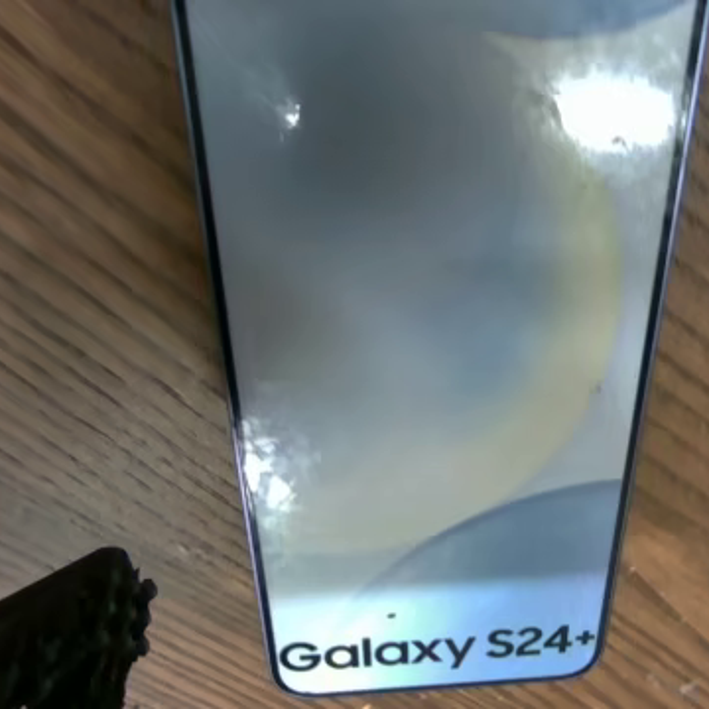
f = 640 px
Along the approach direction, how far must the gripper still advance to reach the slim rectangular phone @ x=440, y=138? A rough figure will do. About 3 cm, forward only.
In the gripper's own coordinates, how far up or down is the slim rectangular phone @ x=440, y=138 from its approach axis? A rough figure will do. It's 6 cm up in the gripper's frame.
